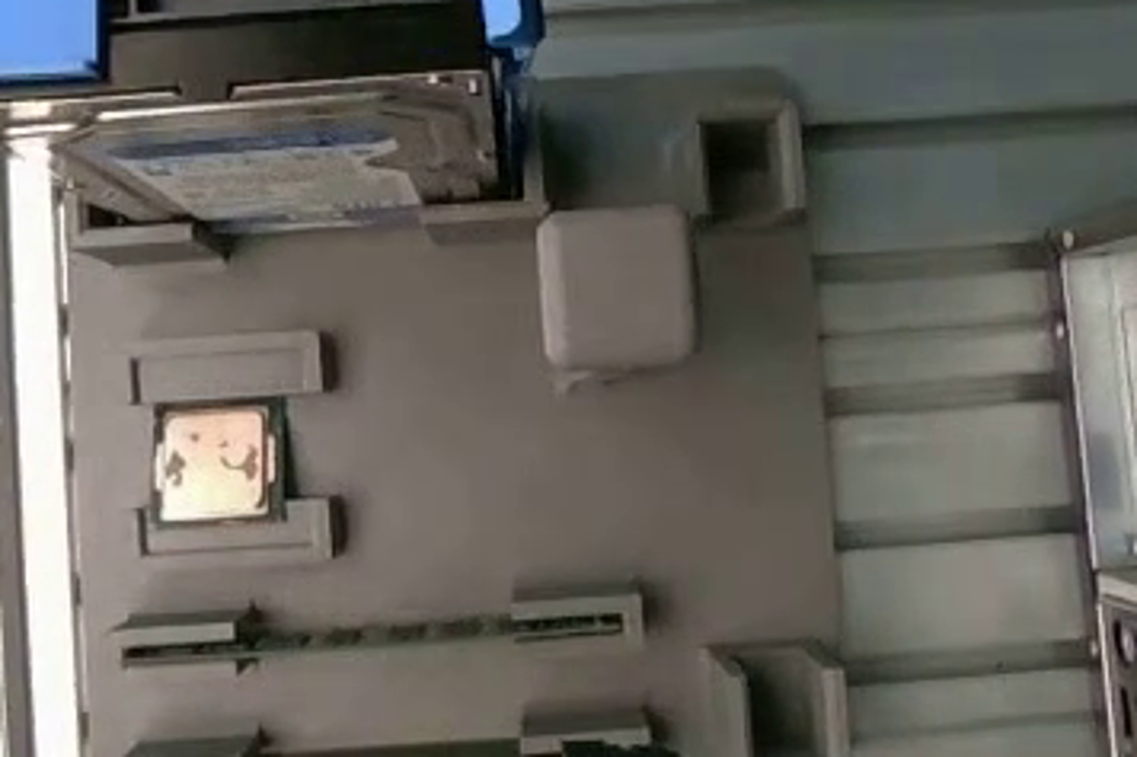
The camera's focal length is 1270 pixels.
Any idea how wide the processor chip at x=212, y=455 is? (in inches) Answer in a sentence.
For the processor chip at x=212, y=455, the width is 1.3 inches.
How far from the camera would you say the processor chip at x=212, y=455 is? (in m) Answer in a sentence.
In camera coordinates, the processor chip at x=212, y=455 has a depth of 0.356 metres.
